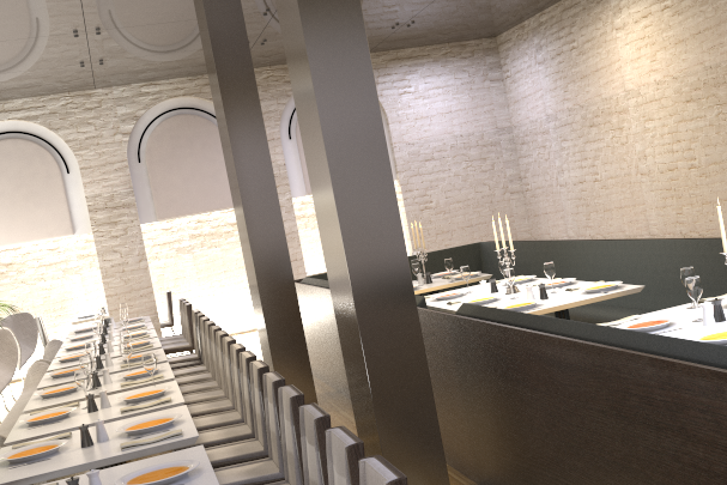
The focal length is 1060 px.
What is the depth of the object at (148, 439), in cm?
493.2
